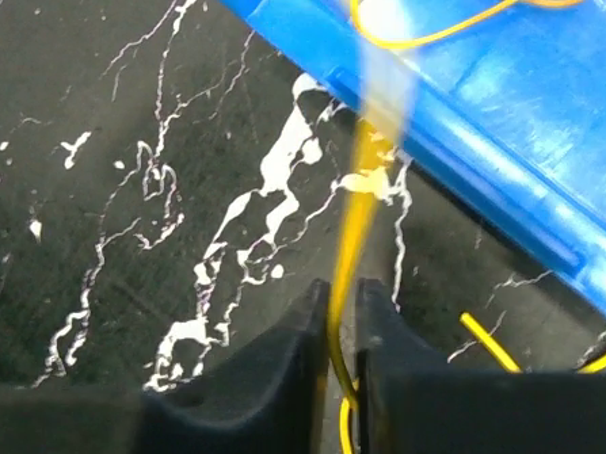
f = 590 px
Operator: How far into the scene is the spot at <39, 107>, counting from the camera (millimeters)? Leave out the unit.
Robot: 235
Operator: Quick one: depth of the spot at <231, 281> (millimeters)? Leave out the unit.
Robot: 213
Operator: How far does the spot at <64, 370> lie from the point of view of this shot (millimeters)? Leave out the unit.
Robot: 235
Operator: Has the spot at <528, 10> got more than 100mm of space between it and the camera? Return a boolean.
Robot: True
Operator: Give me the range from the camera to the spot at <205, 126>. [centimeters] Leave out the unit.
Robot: 21
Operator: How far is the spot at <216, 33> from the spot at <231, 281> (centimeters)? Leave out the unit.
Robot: 9
